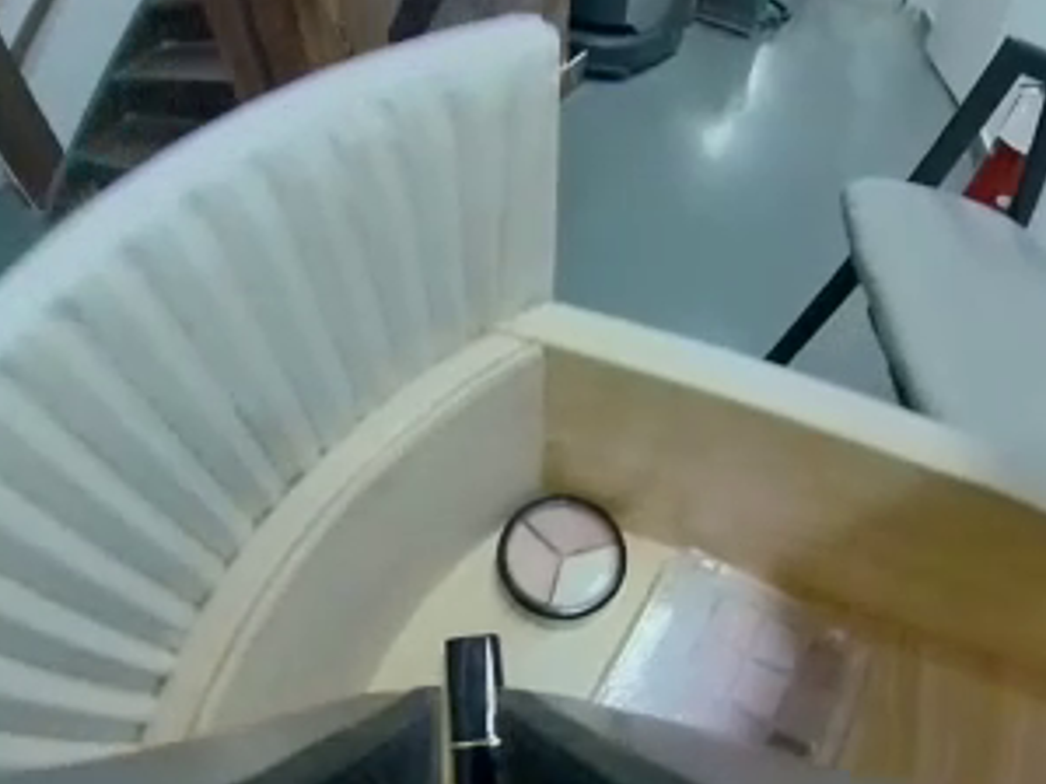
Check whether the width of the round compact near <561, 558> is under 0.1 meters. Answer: yes
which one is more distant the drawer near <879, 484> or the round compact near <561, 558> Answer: the round compact
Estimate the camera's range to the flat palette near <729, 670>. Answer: approximately 17.7 centimeters
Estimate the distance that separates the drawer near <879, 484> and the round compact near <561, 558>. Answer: approximately 11.3 centimeters
